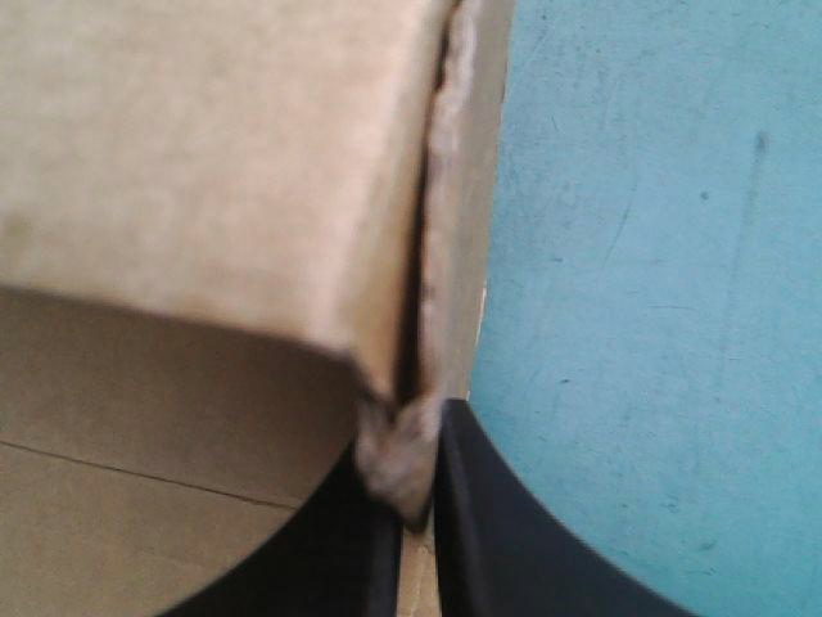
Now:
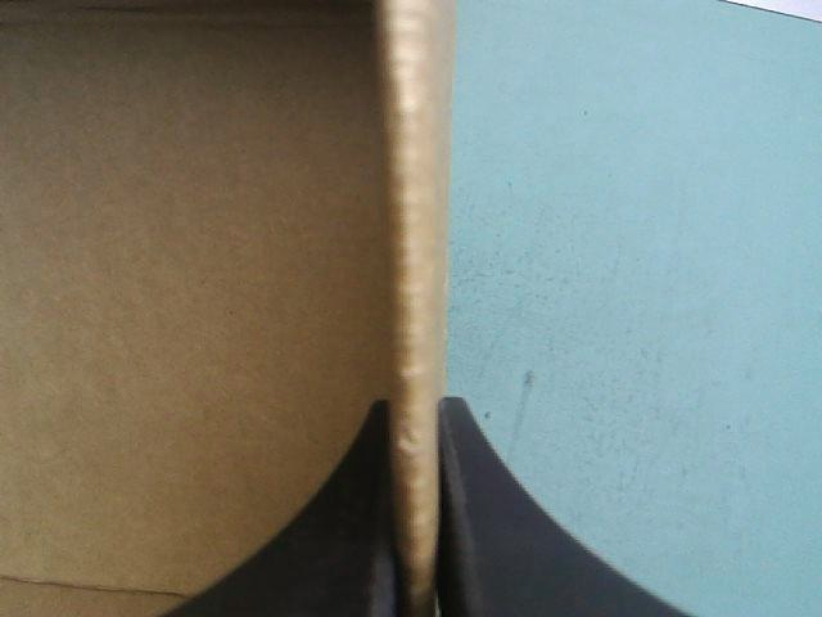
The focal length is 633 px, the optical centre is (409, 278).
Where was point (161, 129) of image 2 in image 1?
out of view
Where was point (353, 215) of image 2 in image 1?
out of view
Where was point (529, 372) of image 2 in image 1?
[762, 133]
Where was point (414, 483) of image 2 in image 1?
moved
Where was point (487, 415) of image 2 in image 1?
[705, 196]
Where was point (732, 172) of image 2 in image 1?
out of view
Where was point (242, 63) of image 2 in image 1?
out of view
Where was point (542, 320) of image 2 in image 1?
[776, 60]
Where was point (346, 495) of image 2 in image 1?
on the gripper
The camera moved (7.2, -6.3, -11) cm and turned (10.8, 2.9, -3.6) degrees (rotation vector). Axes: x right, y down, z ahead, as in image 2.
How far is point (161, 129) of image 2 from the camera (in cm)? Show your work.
In image 1: out of view, so can't triangulate
Depth ≈ 16.3 cm
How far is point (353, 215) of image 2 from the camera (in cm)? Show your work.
In image 1: out of view, so can't triangulate
Depth ≈ 16.2 cm
